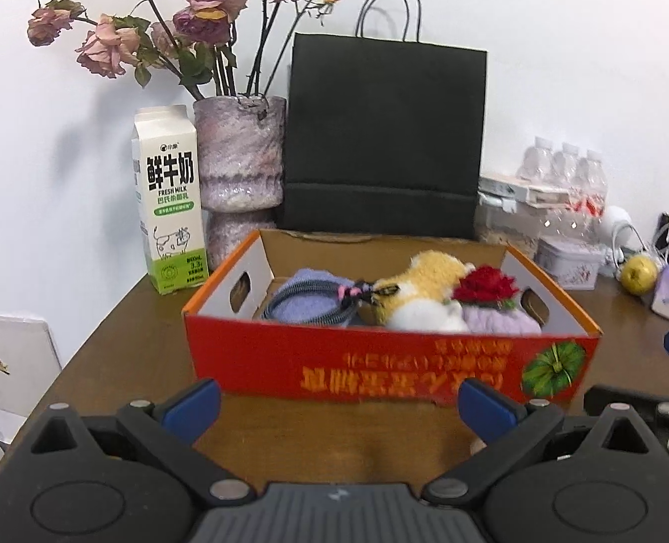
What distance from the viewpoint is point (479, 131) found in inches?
16.70

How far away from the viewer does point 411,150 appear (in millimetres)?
444

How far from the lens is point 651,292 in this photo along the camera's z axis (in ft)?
1.468

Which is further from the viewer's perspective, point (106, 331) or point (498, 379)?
point (106, 331)

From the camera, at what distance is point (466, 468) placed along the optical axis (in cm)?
6.4

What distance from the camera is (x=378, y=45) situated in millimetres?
400

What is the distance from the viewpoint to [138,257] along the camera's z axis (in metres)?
0.591

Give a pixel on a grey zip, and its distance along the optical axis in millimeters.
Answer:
[307, 299], 364 millimeters

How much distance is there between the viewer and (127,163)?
0.532 m

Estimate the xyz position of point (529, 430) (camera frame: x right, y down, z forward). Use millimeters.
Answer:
(48, 39, 77)

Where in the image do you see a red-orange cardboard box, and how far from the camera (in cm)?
(391, 360), 24.9 cm

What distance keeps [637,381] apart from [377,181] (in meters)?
0.387

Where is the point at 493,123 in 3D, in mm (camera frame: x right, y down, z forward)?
(258, -244, 536)

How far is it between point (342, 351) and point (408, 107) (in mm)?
324

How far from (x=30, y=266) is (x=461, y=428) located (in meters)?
0.808

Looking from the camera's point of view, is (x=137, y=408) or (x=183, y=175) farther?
(x=183, y=175)

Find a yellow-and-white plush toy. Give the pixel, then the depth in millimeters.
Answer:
[422, 286], 334 millimeters

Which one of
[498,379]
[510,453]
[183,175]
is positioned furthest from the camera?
[183,175]

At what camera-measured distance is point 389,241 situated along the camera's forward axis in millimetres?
446

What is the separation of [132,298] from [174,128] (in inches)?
8.43

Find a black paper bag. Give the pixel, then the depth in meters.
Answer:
(382, 142), 0.441 meters

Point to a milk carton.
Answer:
(169, 206)

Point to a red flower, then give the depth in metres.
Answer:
(485, 283), 0.300 metres
